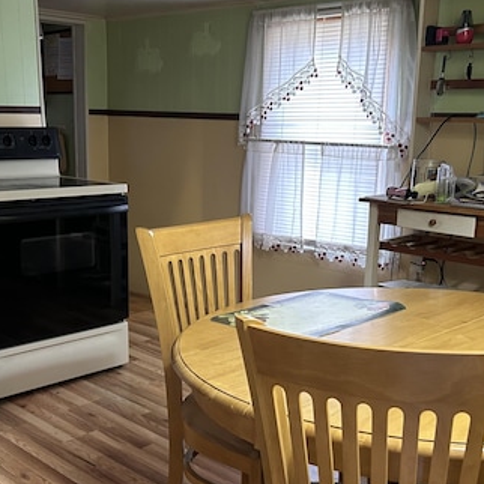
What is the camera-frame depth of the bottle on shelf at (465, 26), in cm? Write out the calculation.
Opposite edges: (464, 9), (464, 44)
Physical size parallel to the image plane ≈ 16.0 cm
Apparent size = 44 - 9 = 35 px
Focal length ≈ 670 px
Depth = focal length × physical size / apparent size = 670 × 16.0 / 35 = 306.3 cm
